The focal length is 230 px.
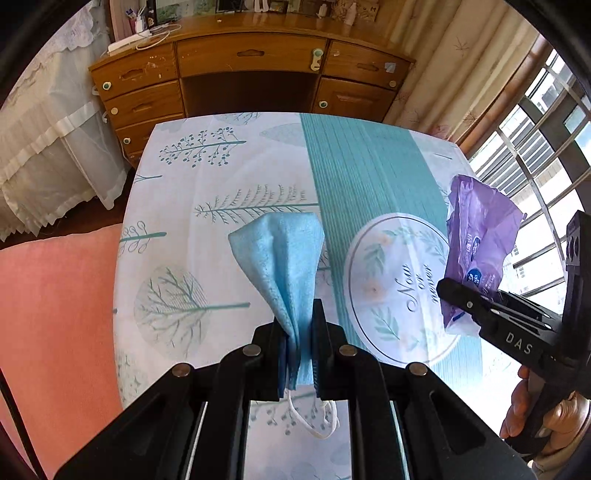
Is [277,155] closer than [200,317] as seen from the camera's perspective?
No

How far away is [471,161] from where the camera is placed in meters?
0.68

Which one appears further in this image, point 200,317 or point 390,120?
point 390,120

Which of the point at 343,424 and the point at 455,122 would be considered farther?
the point at 455,122

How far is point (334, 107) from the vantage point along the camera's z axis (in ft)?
2.54

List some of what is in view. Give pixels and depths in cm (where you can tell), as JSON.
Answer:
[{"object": "crumpled blue face mask", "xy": [280, 254], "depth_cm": 10.2}, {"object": "pink cushion", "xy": [55, 314]}, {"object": "wrapper", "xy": [476, 229], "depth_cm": 15.4}, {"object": "white-draped bed", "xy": [44, 147]}, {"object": "barred window", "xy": [546, 147]}]

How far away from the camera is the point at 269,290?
9.6 cm

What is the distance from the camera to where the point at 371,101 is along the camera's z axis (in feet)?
2.45

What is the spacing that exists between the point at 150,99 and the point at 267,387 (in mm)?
924

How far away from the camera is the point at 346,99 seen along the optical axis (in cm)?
73.8

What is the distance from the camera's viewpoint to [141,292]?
200 millimetres

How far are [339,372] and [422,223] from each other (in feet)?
0.95

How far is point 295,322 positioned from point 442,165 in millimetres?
437

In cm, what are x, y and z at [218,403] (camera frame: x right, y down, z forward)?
(-2.0, 4.0, 4.7)

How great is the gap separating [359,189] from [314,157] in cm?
7.6

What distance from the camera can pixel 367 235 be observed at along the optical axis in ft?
0.87

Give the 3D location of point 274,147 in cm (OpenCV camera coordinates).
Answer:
(-2.9, -14.3, 29.7)

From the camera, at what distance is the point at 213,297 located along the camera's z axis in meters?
0.21
